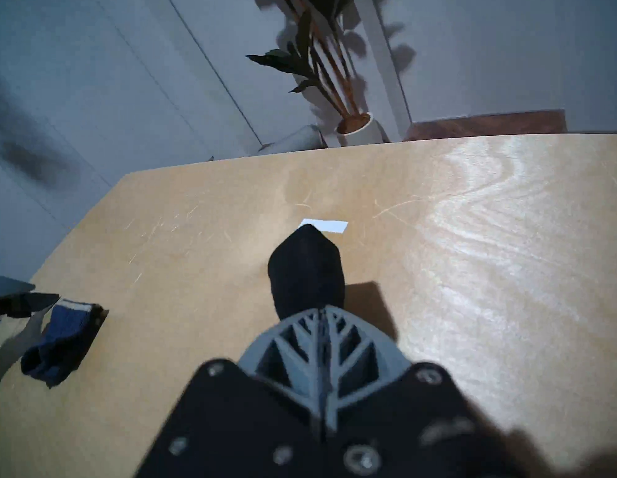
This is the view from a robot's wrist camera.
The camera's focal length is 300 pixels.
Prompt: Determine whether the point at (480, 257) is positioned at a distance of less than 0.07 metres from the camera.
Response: no

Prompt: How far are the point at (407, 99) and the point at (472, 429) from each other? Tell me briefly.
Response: The straight-line distance between the point at (407, 99) and the point at (472, 429) is 181.6 centimetres.

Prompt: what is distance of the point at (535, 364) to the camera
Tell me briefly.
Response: The point at (535, 364) lies at roughly 11.2 centimetres from the camera.

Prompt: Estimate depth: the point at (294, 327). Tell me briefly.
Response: The distance between the lens and the point at (294, 327) is 9.8 centimetres.

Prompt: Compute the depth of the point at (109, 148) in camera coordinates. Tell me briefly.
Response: From where the picture was taken, the point at (109, 148) is about 199.8 centimetres away.

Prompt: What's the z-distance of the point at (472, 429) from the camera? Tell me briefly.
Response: Relative to the camera, the point at (472, 429) sits at a depth of 5.7 centimetres.

